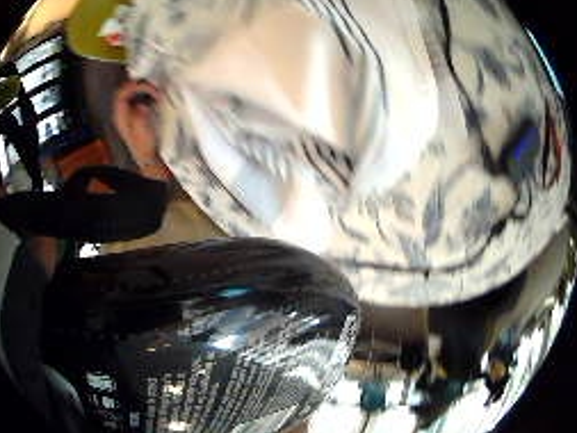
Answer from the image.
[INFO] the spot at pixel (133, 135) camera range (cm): 17.9
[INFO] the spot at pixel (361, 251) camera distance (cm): 24.3
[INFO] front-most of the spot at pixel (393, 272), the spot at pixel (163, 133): spot at pixel (163, 133)
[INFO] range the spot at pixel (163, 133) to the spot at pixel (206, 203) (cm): 14.0
